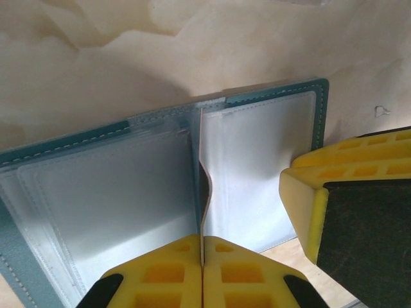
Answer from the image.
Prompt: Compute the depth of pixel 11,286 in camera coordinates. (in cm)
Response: 10.9 cm

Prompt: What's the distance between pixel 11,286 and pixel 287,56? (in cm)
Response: 15.9 cm

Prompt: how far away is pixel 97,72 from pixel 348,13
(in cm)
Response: 11.6 cm

